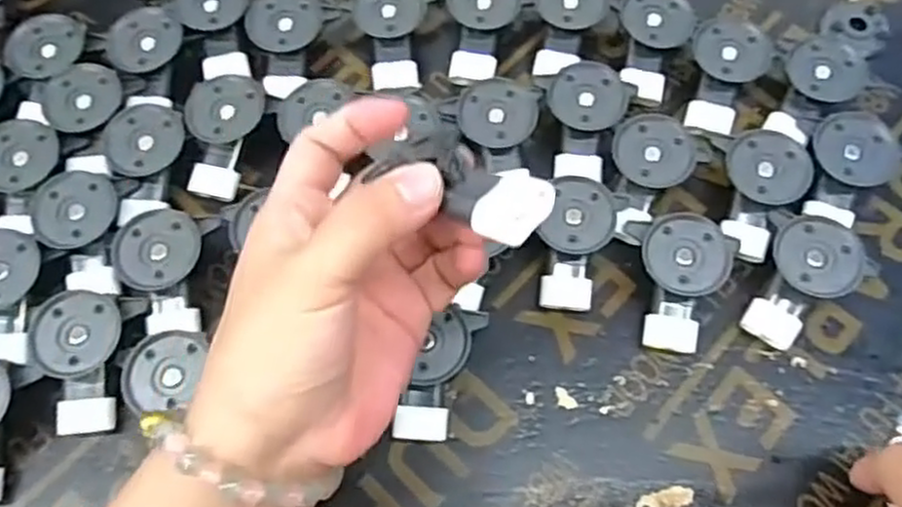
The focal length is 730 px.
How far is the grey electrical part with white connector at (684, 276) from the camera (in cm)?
37.5
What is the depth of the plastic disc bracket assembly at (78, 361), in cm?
36.1
